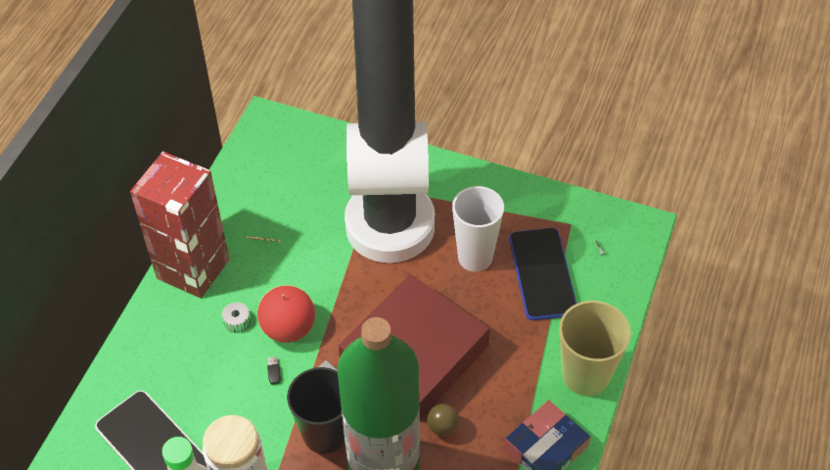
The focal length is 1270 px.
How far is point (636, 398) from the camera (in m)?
2.661
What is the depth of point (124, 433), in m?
1.574
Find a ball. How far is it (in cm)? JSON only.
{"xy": [442, 420], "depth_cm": 154.8}
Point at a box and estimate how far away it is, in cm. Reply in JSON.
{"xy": [181, 223], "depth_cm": 156.7}
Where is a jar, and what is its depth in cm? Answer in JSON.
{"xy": [233, 446], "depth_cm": 141.0}
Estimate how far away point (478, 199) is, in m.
1.680
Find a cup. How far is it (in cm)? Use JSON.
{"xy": [317, 405], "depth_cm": 157.3}
